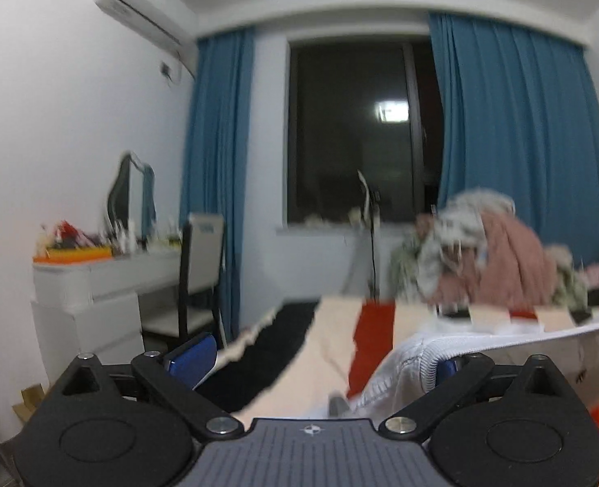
[request] What's the spatial distance between the surface at column 149, row 224 and the surface at column 188, row 191 in m?
[reply] They're about 0.42 m apart.
[request] What's the z-distance of the surface at column 242, row 299 from the camera in m?
[reply] That's 2.12 m.
[request] How far does the surface at column 115, row 46 lie from the point of view of this shot in m?
[reply] The surface at column 115, row 46 sits about 1.22 m away.
[request] Is the surface at column 308, row 150 located more distant from the camera compared to the surface at column 149, row 224?
[reply] yes
[request] Does the camera see the surface at column 202, row 320 from a shorter distance than the surface at column 188, row 191?
[reply] yes
[request] Give me the range from the camera to the surface at column 106, row 209. Measure in m.
[reply] It's roughly 1.37 m from the lens.
[request] For the log: distance between the surface at column 202, row 320 and the surface at column 308, row 150 in m?
[reply] Best guess: 1.32 m.
